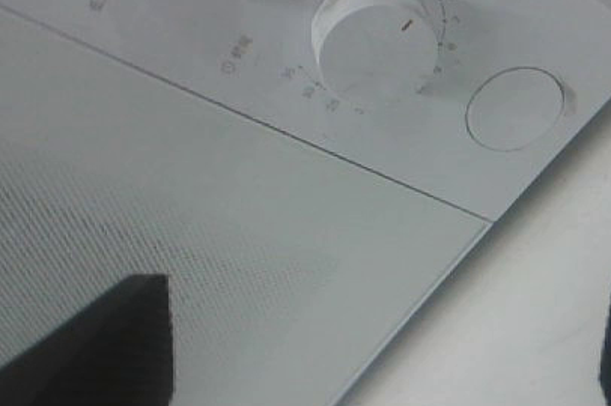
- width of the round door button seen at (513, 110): 3 cm
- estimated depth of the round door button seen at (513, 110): 26 cm
